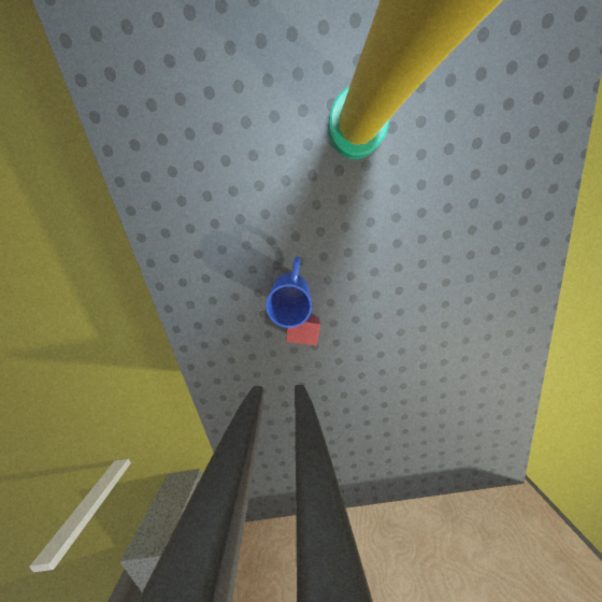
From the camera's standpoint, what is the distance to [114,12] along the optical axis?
0.295m

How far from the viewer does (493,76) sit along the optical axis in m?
0.323

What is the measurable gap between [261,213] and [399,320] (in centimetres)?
33.6

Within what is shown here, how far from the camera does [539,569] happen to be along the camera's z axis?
45.0 cm

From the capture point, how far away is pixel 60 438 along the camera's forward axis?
53.85 inches

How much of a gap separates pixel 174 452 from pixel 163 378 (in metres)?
0.568

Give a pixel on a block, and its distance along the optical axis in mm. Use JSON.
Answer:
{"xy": [304, 332], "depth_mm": 403}

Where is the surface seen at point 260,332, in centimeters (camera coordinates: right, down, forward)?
(-8.2, 6.5, 44.1)

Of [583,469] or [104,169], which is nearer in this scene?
[104,169]

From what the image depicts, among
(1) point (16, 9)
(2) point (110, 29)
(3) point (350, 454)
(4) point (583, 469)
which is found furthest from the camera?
(4) point (583, 469)

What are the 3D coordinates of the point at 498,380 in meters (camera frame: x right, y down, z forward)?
(0.444, 0.178, 0.485)

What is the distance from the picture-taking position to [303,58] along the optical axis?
31.3cm

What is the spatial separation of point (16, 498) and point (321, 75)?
2.928 meters

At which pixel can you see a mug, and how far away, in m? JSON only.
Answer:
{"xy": [289, 299], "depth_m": 0.416}

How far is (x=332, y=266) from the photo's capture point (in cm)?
40.3

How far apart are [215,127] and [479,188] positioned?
0.447 meters

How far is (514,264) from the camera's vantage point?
408mm

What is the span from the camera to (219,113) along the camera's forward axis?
1.084ft

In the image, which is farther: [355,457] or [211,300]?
[355,457]
